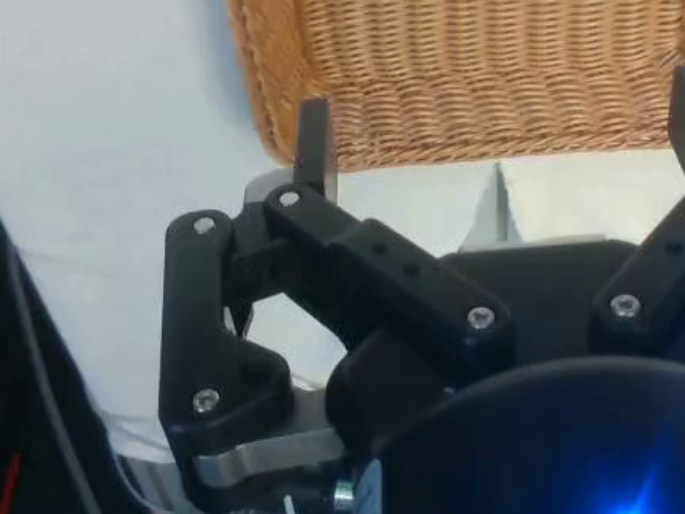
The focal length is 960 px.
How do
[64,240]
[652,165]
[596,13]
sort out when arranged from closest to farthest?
1. [596,13]
2. [652,165]
3. [64,240]

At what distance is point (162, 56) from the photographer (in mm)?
634

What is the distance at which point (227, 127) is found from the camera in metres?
0.676

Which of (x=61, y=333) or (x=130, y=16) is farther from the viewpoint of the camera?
(x=61, y=333)

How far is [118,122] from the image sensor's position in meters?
0.676

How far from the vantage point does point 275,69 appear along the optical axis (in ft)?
1.906

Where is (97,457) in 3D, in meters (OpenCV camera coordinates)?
(-0.268, 0.220, 1.082)

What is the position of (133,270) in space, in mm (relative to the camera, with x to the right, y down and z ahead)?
(-168, 11, 788)

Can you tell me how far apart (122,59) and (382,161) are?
0.184m

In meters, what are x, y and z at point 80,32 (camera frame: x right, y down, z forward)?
(-0.167, -0.143, 0.622)

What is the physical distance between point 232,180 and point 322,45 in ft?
0.479

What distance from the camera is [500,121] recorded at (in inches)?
24.30

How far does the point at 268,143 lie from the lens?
1.969 ft

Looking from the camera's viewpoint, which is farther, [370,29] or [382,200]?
[382,200]

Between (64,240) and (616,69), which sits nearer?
(616,69)

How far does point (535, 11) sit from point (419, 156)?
4.48 inches

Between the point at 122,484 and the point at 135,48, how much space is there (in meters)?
0.620

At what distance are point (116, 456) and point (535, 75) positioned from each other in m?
0.617

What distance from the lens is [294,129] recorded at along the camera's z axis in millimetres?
614

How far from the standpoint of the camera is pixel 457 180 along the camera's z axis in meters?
0.706

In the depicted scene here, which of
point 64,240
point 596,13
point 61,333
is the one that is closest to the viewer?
point 596,13

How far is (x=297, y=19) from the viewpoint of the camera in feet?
1.952

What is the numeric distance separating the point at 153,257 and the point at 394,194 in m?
0.205
